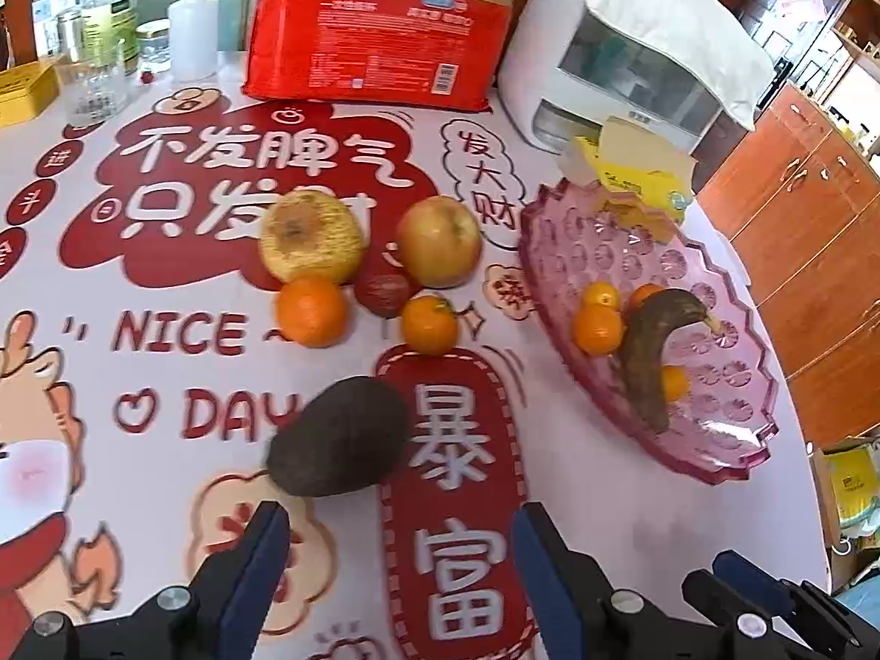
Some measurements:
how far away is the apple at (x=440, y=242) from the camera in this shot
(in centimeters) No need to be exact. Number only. 29
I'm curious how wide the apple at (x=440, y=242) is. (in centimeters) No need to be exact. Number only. 6
